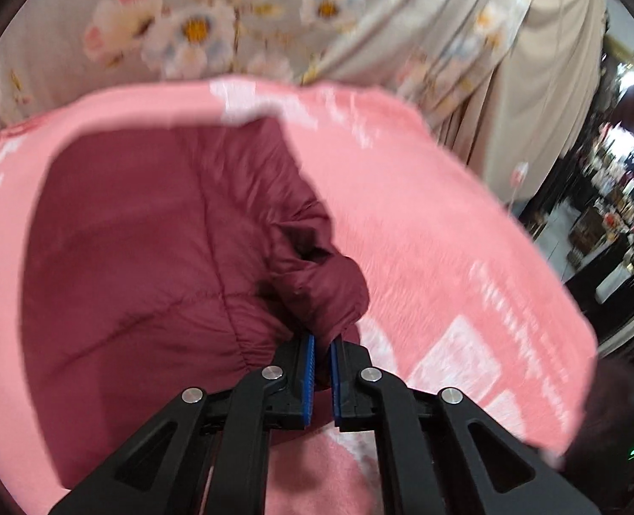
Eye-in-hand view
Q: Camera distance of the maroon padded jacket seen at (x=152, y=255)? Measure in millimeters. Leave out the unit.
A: 158
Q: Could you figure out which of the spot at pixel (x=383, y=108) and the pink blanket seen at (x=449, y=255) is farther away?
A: spot at pixel (x=383, y=108)
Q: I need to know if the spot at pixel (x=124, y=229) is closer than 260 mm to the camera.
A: Yes
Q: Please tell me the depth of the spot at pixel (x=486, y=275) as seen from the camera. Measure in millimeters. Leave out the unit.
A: 318
